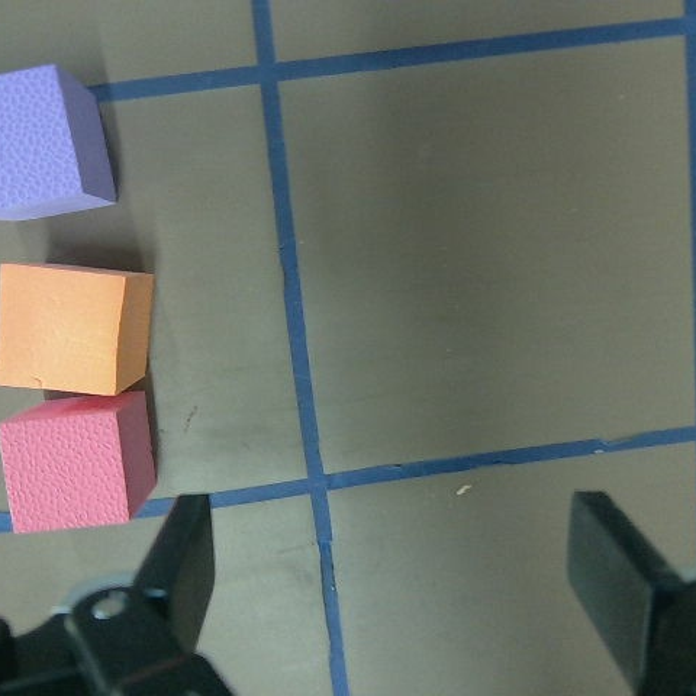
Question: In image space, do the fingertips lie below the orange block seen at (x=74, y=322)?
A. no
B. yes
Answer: B

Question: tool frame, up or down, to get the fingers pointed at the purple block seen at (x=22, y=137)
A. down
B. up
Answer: B

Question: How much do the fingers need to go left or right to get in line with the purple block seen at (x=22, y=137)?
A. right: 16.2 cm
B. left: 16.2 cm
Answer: B

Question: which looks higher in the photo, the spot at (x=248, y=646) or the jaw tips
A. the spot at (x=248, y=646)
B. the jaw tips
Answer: B

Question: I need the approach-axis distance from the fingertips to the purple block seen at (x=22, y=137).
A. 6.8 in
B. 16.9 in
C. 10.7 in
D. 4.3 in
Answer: A

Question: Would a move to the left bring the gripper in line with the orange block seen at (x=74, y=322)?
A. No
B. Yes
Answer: B

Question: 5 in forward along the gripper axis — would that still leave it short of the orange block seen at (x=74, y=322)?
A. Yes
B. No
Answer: A

